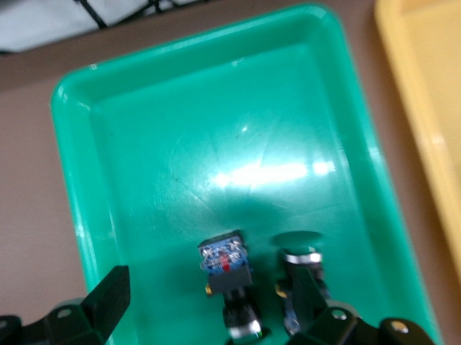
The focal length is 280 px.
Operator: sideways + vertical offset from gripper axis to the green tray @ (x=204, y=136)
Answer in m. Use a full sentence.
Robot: In the tool frame, pointing the fingers straight at the green tray @ (x=204, y=136) calls for a shift of 0.014 m left and 0.083 m up.
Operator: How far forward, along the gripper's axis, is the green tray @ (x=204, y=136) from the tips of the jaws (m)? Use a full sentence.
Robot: Along the tool axis, the green tray @ (x=204, y=136) sits beyond the tool tip by 0.097 m.
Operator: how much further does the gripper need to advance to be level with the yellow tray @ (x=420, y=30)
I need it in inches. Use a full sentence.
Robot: The approach depth from the fingertips to the yellow tray @ (x=420, y=30) is about 3.8 in.
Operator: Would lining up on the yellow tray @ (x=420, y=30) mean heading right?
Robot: Yes
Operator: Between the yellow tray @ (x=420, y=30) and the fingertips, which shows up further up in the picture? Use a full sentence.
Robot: In the picture, the yellow tray @ (x=420, y=30) appears further up.
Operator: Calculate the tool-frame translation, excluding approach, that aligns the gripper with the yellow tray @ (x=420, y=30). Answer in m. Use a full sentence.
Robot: The in-plane displacement from the gripper axis to the yellow tray @ (x=420, y=30) amounts to 0.176 m right and 0.175 m up.
